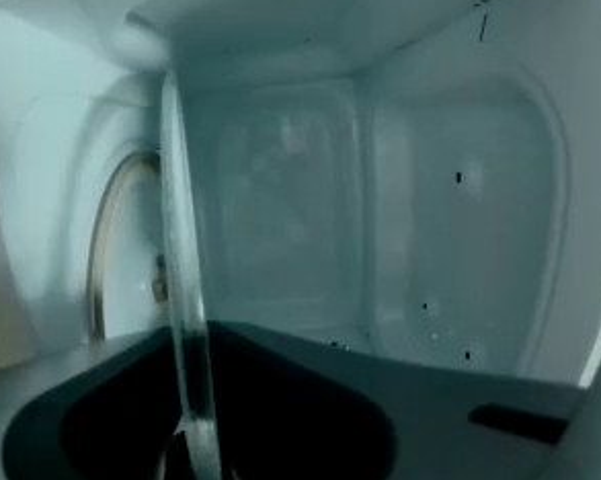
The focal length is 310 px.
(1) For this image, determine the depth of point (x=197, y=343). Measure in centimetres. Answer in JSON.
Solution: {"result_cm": 10}
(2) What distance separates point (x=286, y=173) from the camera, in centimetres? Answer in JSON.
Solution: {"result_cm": 31}
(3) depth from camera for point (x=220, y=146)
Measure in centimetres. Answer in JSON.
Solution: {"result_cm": 29}
